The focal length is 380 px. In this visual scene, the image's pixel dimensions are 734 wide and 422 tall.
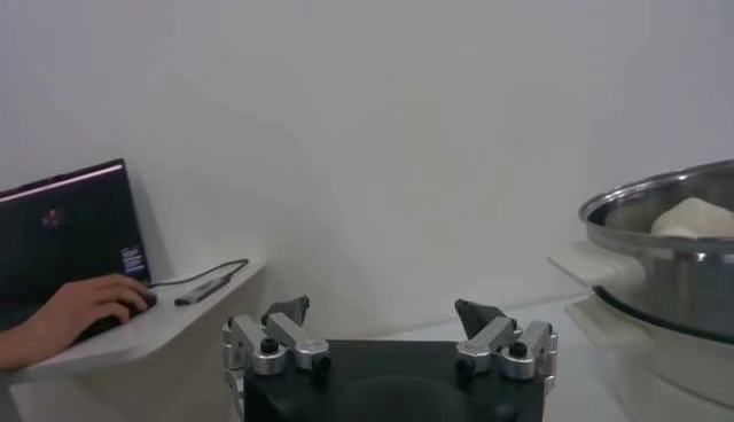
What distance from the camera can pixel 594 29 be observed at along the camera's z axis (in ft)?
1.978

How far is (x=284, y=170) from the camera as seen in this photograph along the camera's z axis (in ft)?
2.332

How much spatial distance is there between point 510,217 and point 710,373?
410mm

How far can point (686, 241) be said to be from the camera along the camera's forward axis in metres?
0.256

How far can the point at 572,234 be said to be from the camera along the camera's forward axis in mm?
658

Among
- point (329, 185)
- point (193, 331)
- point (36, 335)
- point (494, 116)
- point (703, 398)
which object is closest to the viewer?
point (703, 398)

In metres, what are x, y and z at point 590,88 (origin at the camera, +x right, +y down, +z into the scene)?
(0.366, -0.204, 0.618)

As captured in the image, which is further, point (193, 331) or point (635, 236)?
point (193, 331)

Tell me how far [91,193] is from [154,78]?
0.262m

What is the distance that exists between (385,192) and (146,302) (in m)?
0.422

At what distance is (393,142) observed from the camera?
26.59 inches

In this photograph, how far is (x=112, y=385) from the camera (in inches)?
33.03

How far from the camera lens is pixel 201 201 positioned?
74.3 centimetres

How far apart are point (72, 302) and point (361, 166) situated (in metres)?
0.469

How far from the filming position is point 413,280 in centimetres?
70.8

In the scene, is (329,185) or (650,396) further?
(329,185)

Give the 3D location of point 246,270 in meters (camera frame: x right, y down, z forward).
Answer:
(-0.213, 0.100, 0.654)
